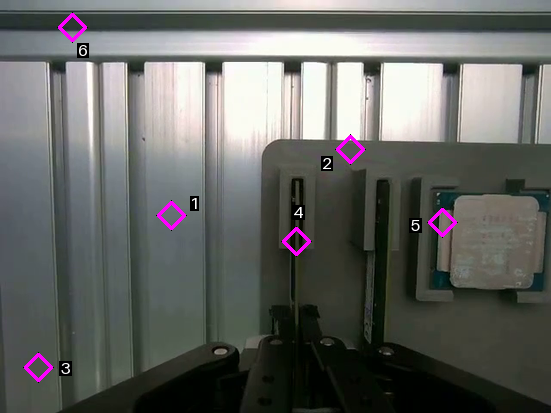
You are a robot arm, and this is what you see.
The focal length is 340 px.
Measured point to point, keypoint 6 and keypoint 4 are 6 inches apart.
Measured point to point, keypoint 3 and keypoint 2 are 8 inches apart.
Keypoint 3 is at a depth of 7 inches.
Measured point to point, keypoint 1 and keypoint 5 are 5 inches apart.
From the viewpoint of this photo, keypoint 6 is 6 inches away.
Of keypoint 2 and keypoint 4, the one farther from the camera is keypoint 2.
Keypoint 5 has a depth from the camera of 6 inches.
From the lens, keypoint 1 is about 7 inches away.
